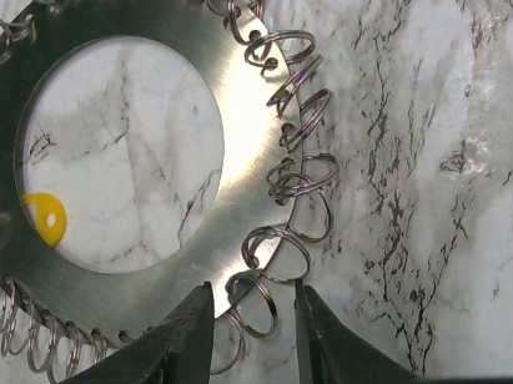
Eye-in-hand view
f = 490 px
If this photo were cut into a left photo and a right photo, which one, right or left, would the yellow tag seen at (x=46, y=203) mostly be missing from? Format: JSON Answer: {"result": "right"}
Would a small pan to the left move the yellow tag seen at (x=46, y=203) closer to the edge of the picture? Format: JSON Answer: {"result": "no"}
